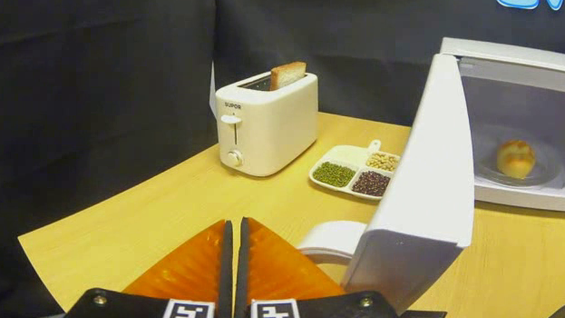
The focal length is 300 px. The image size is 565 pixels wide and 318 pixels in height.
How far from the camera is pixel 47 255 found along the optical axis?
1.011 ft

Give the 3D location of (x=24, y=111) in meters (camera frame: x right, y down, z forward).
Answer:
(-0.567, -0.089, 0.466)

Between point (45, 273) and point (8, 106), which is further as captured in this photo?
point (8, 106)

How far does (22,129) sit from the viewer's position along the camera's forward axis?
476 mm

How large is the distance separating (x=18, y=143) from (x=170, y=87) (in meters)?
0.468

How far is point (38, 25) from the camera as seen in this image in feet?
1.360

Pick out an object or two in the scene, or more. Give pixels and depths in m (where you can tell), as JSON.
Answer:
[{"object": "open microwave door", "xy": [426, 175]}, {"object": "wooden table", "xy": [163, 212], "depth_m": 0.430}]

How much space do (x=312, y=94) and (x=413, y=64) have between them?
0.990 feet

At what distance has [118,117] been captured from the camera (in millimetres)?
684

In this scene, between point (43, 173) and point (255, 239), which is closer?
point (255, 239)

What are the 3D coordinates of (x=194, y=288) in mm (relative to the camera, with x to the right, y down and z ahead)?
(-28, 54, 93)

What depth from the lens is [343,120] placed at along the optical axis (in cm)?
73.6

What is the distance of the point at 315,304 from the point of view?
8.0cm

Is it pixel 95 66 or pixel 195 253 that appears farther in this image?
pixel 95 66

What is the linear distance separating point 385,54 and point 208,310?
2.418 ft

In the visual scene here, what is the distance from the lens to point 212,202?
0.455m

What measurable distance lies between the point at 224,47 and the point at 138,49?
0.307 metres

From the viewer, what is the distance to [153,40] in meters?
0.680
